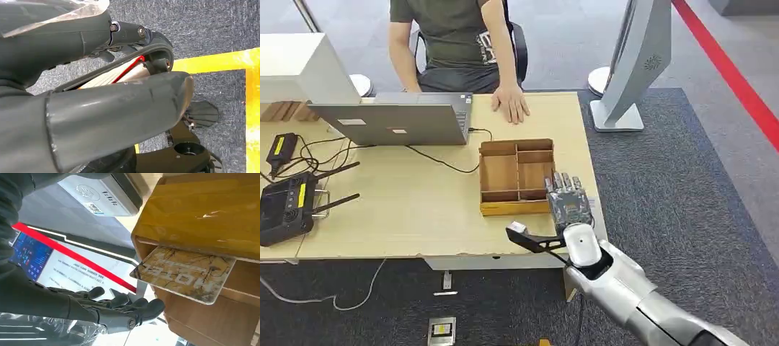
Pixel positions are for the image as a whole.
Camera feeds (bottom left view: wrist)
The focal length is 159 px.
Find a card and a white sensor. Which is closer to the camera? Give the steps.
Card: pixel (185, 272), depth ~ 9.5 cm
White sensor: pixel (102, 195), depth ~ 17.6 cm
Compare the depths: 9.5 < 17.6
Closer to the camera: card
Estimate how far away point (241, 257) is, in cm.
8.8
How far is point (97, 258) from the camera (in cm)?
367.2
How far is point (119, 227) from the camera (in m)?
2.567
